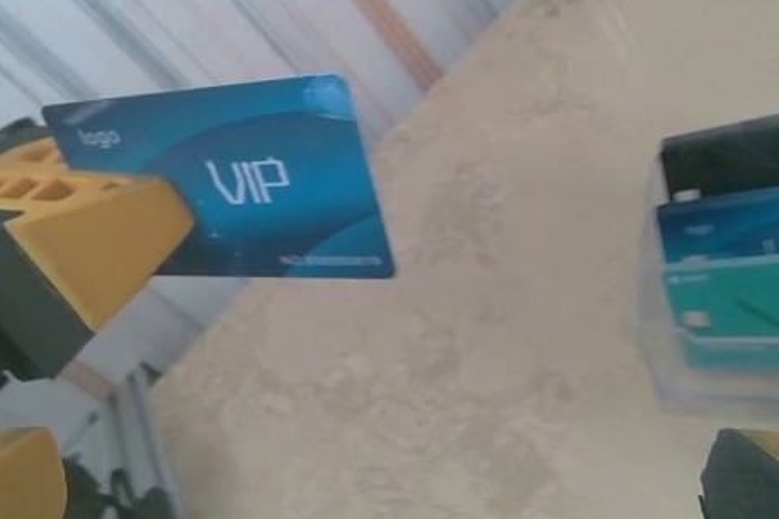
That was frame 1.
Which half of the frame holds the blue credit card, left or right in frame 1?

left

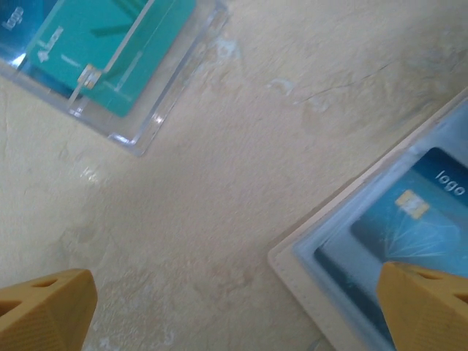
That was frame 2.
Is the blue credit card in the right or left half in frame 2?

right

